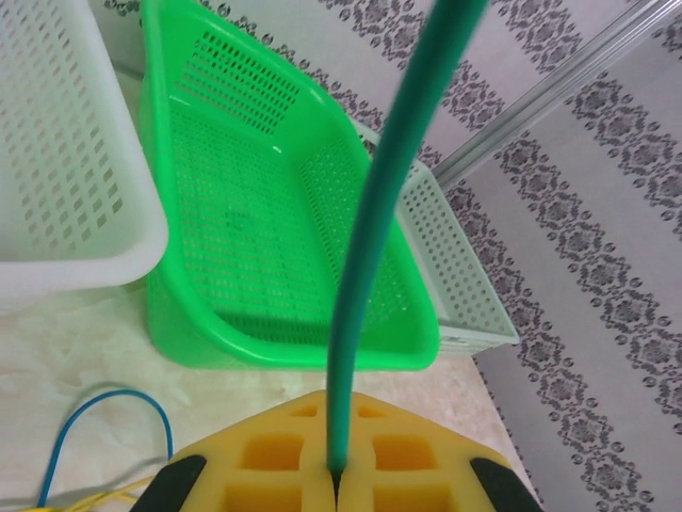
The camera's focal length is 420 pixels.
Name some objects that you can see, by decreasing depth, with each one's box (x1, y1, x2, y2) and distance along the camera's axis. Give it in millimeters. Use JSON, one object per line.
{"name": "white plastic basket", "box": [355, 123, 519, 355], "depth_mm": 614}
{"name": "green plastic basket", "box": [141, 0, 439, 370], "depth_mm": 491}
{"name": "white plastic basket", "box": [0, 0, 167, 313], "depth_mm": 235}
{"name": "blue cable", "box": [37, 389, 174, 508], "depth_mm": 213}

